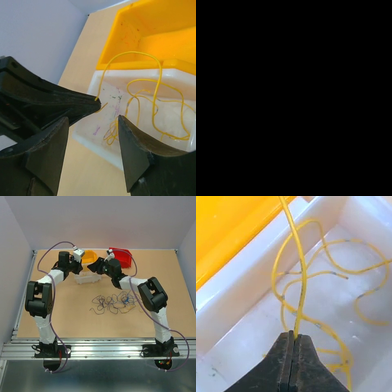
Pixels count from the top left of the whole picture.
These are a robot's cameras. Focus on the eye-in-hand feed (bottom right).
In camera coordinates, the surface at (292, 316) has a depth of 24.1 centimetres.
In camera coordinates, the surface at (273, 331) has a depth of 23.8 centimetres.
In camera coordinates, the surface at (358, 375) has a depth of 23.1 centimetres.
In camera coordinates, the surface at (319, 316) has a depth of 24.0 centimetres.
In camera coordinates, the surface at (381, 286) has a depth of 24.5 centimetres.
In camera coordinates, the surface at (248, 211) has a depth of 25.7 centimetres.
